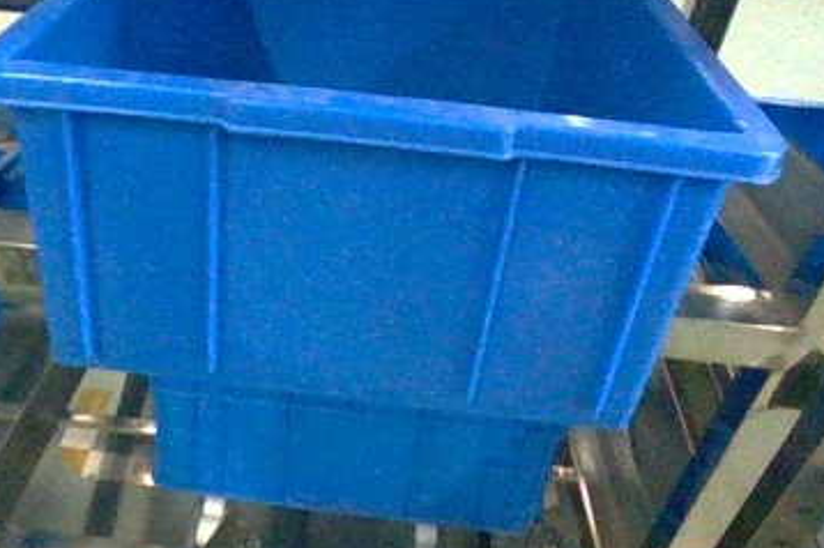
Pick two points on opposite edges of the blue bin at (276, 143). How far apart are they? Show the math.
Physical size ≈ 31.3 cm
Edge pixels: (16, 117), (724, 188)
Size in pixels = √((724 − 16)² + (188 − 117)²) = 712 px
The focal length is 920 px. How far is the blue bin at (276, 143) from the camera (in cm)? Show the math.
Distance from the camera = focal length × physical size / size in pixels = 920 × 31.3 / 712 = 40.4 cm
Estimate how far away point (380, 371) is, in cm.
47.3
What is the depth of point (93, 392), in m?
1.42
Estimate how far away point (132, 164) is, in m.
0.42
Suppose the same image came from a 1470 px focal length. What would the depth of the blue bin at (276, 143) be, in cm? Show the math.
Distance from the camera = focal length × physical size / size in pixels = 1470 × 31.3 / 712 = 64.6 cm
